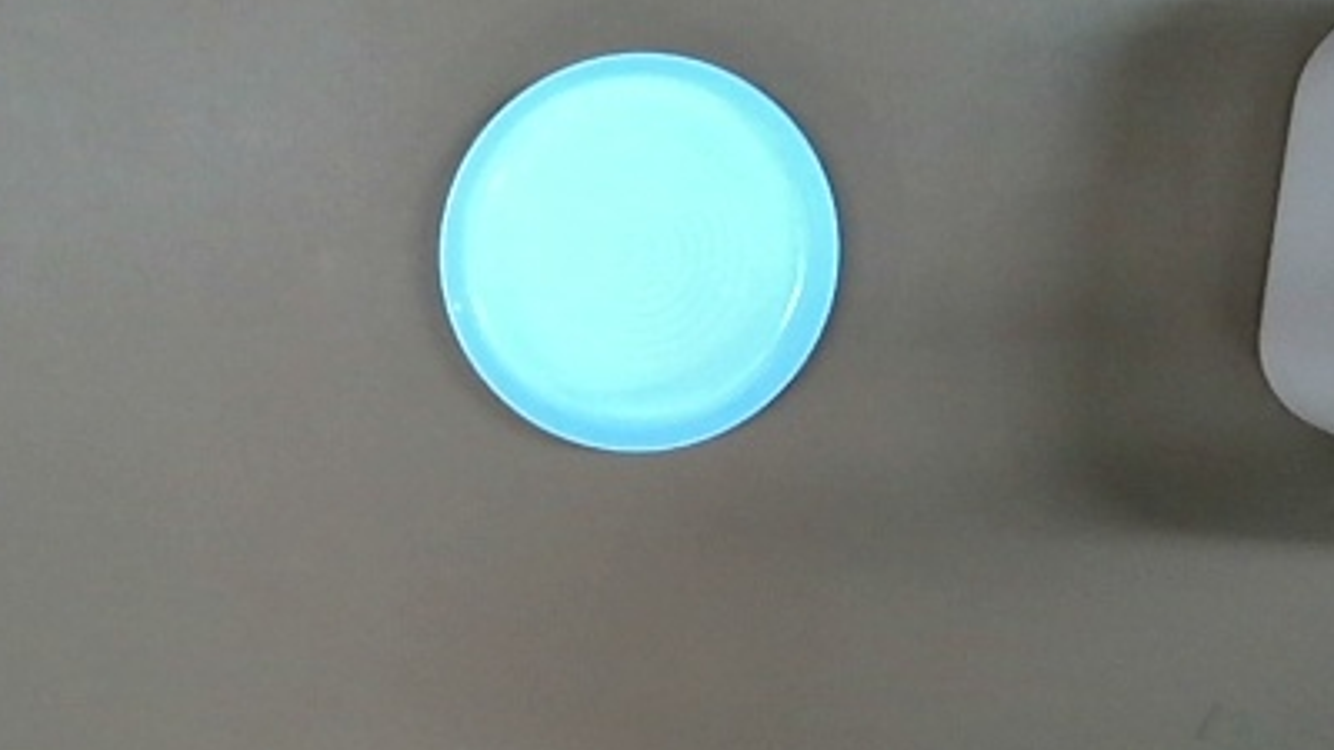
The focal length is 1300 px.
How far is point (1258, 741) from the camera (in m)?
0.647
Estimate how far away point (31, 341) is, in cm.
64.1
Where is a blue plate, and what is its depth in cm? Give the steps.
Position in the image: (638, 225)
Opposite edges: (497, 394), (780, 111)
Apparent span = √((780 − 497)² + (394 − 111)²) = 400 px
Real span ≈ 18.6 cm
Depth = focal length × real span ÷ apparent span = 1300 × 18.6 ÷ 400 = 60.5 cm
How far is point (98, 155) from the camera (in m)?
0.624
